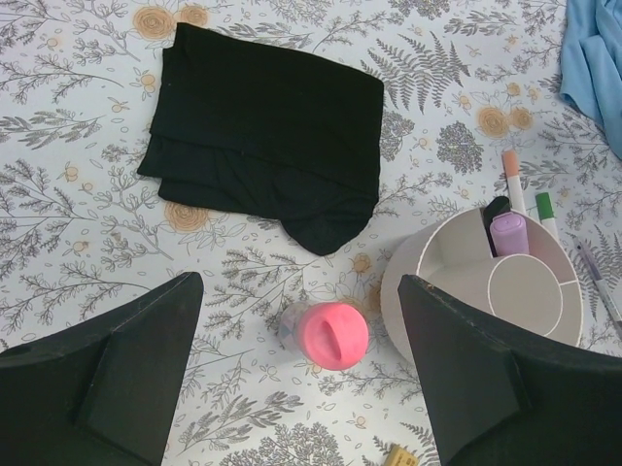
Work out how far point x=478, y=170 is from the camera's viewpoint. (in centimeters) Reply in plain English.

Depth: 42 cm.

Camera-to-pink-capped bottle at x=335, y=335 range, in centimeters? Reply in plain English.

Its depth is about 22 cm.

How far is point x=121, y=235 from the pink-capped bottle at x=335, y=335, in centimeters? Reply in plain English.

Straight line: 22 cm.

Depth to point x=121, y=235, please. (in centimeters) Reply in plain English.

That's 34 cm.

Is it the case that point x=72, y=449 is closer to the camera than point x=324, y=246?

yes

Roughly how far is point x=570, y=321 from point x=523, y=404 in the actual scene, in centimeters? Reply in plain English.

They're about 30 cm apart.

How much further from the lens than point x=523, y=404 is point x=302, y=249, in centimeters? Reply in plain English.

It's 30 cm deeper.

